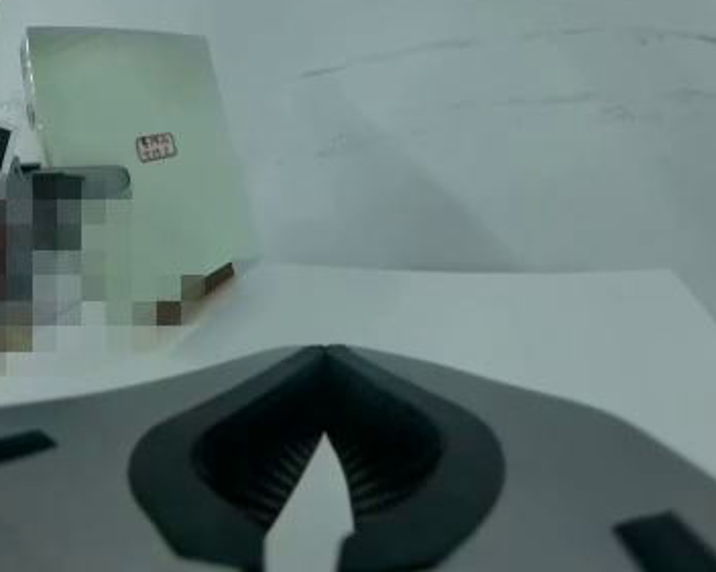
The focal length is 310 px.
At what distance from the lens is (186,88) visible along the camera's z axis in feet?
0.95

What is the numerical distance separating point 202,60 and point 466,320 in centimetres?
47.1

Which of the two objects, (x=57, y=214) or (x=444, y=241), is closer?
(x=57, y=214)

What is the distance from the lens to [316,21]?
1.355ft

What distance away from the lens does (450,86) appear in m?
0.43

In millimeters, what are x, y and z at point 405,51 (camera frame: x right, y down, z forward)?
(92, -381, 414)

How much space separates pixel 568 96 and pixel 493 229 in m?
0.27

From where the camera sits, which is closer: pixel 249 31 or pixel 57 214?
pixel 57 214

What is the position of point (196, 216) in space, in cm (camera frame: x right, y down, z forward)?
(-20.0, -7.8, 34.1)

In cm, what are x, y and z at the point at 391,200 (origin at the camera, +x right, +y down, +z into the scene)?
(6.8, -16.4, 58.7)

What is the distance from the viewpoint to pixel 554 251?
1.799 feet

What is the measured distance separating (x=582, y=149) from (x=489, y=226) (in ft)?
0.70

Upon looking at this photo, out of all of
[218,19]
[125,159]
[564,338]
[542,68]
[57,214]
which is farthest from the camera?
[218,19]

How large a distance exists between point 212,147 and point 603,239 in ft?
2.23

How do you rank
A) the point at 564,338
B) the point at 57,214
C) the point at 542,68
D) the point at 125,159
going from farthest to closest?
the point at 542,68
the point at 564,338
the point at 125,159
the point at 57,214

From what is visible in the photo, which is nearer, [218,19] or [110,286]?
[110,286]

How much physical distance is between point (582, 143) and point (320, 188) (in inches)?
19.79

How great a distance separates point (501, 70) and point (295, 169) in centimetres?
44.1

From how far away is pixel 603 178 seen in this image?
44.5cm

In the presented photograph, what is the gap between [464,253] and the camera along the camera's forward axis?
607 millimetres

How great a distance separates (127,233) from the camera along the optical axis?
26.7 centimetres

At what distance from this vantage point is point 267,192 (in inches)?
26.25

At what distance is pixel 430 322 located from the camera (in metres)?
0.36
